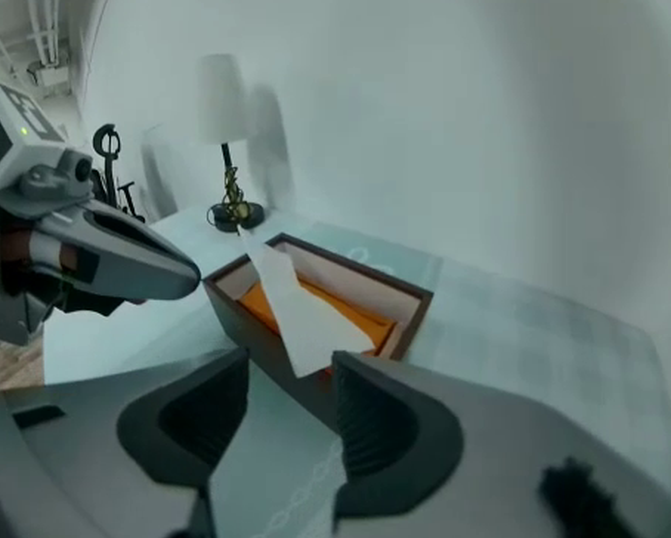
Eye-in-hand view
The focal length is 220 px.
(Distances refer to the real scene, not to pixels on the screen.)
What's the length of the vector from point <454, 339> to point <147, 150>? Tell me briefly. Roughly 1.565 metres in a straight line.
What's the length of the vector from point <309, 232> to point <411, 263>? Tell me briefly. Roughly 0.223 metres in a straight line.
What's the length of the vector from point <312, 92> to point <175, 290>? Tell me briefly. Roughly 0.440 metres in a straight line.
What's the camera's distance to point <454, 339>? Answer in a sentence. It's roughly 0.288 metres from the lens.
What's the camera depth reading for point <147, 150>? Answer in a sentence. The camera is 0.882 metres from point <147, 150>.
Tell me the distance from the viewpoint to point <411, 263>. Tell me briefly. Estimated at 0.407 metres.
